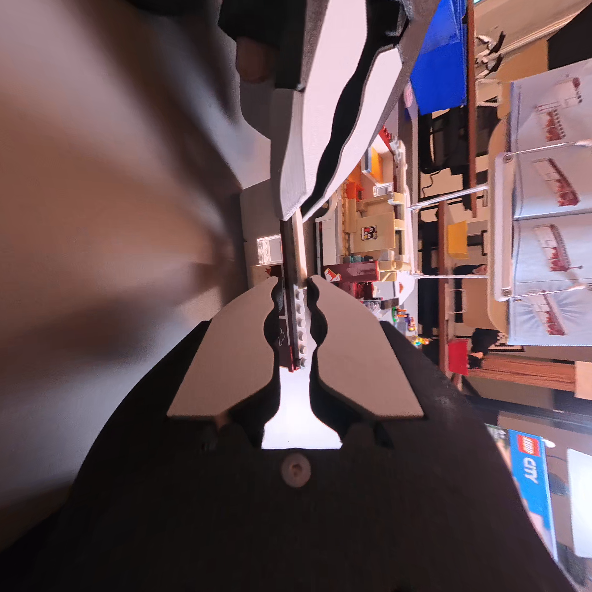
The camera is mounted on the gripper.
- Quick one: depth of the spot at (x=565, y=78) in meters? No need to be exact.
- 0.32 metres
- Guess how far the spot at (x=104, y=180) is from the lens. Use meters. No need to be exact.
- 0.10 metres
- The spot at (x=393, y=402) or the spot at (x=57, y=76), which one's closer?
- the spot at (x=393, y=402)
- If you stretched a string from the spot at (x=228, y=115) straight to the spot at (x=393, y=402), how long would it be in meters? No need to be exact.
- 0.18 metres
- For the spot at (x=3, y=85) and the spot at (x=228, y=115), which is farther from the camera?
- the spot at (x=228, y=115)
- How far is the spot at (x=104, y=180) located from the spot at (x=477, y=46) in meters? No need to be exact.
- 2.76 metres
- the depth at the spot at (x=477, y=46) in meters? No need to be exact.
- 1.76 metres
